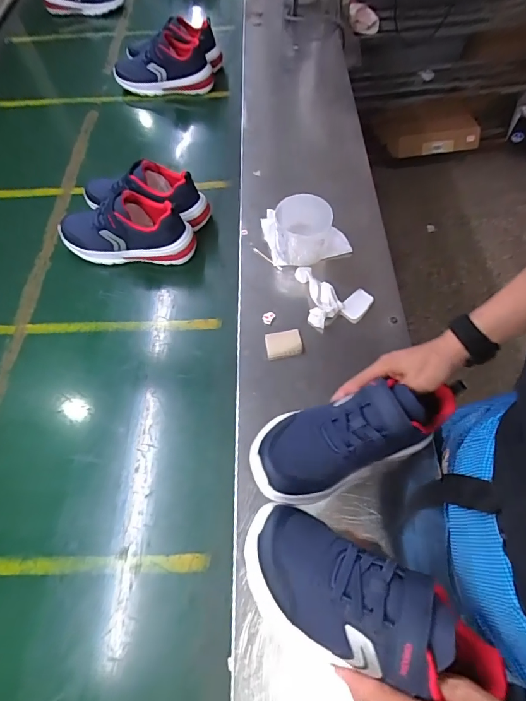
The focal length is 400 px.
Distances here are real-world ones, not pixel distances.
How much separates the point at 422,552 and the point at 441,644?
0.209 meters

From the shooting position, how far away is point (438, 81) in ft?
5.068

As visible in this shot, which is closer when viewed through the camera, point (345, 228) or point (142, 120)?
point (345, 228)

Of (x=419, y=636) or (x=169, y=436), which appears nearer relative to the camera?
(x=419, y=636)

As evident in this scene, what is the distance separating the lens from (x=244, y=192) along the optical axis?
766mm

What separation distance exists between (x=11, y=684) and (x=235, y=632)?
0.258 meters

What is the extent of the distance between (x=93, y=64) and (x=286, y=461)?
125.5 centimetres

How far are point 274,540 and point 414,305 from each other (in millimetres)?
1293

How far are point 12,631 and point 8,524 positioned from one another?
120mm

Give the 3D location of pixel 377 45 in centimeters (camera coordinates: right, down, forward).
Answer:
(42.9, -114.8, 143.2)

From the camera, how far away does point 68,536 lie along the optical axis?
1.745ft

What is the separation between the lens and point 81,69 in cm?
109.6

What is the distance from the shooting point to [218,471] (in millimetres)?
564

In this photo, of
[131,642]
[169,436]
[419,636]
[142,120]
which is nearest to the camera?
[419,636]

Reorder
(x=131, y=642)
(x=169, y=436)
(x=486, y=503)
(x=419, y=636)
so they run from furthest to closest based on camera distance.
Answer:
(x=169, y=436) → (x=131, y=642) → (x=486, y=503) → (x=419, y=636)

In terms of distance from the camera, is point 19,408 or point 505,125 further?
point 505,125

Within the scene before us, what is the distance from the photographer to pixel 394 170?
67.43 inches

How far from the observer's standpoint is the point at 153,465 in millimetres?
570

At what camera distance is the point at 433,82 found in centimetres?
156.6

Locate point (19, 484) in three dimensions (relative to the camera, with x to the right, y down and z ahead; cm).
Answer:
(-33.4, 18.2, 56.2)

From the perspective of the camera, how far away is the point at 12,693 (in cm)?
46.1

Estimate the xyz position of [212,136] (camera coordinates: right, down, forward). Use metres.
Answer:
(-0.142, -0.608, 1.104)

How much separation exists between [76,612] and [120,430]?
221mm
